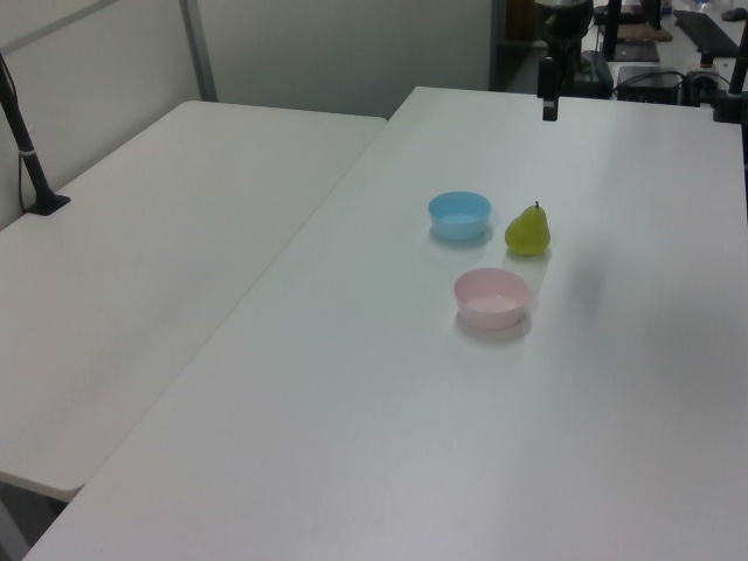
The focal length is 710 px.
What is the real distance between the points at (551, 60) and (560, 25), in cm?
5.0
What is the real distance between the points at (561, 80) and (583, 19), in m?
0.09
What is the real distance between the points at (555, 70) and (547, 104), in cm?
6.3
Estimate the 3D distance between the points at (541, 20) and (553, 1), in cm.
4.1
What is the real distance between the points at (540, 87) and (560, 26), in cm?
8.6
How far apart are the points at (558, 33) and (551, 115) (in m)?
0.12
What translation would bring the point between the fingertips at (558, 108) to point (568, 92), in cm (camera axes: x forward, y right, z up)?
2.3, 2.3, 3.0
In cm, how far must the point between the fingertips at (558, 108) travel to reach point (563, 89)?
4.5
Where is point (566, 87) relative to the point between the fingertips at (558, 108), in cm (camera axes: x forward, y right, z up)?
1.9, 1.8, 3.8
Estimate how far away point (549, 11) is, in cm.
101.6
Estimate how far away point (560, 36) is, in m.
1.02
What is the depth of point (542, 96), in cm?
104.7
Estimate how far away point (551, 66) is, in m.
1.02
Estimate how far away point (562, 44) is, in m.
1.03
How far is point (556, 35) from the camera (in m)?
1.02
